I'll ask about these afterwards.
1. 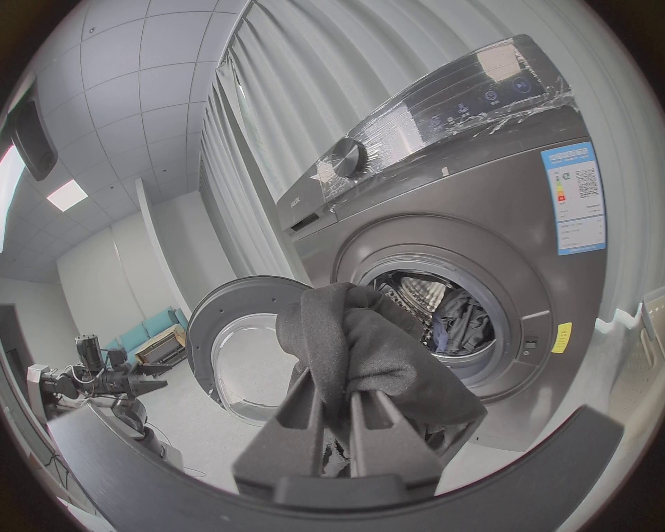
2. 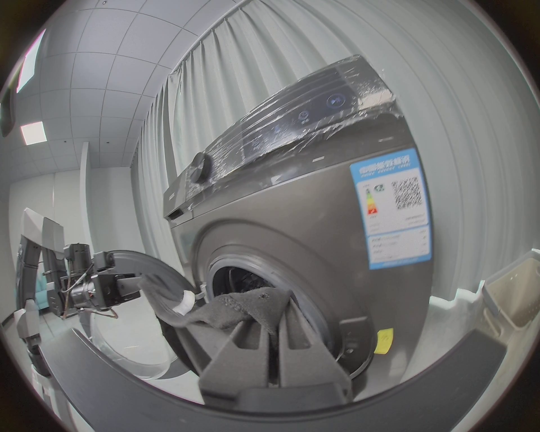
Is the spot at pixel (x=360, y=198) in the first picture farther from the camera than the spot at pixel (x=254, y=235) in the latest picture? Yes
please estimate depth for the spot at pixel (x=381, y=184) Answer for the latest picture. Around 0.11 m
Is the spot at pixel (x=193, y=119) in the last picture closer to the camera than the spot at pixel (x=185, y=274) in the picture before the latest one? Yes
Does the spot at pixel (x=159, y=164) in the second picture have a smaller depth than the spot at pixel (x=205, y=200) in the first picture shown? Yes
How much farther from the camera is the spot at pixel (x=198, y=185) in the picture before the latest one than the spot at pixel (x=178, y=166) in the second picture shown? 2.09 m
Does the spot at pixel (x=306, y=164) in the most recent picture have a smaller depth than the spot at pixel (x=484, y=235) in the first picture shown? Yes
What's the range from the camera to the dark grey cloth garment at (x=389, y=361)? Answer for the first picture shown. Around 0.07 m
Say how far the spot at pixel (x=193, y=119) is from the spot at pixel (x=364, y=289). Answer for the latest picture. Around 1.59 m
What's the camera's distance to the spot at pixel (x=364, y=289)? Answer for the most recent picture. Around 0.14 m
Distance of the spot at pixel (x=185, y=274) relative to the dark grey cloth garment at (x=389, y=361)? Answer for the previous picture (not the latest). Around 4.30 m
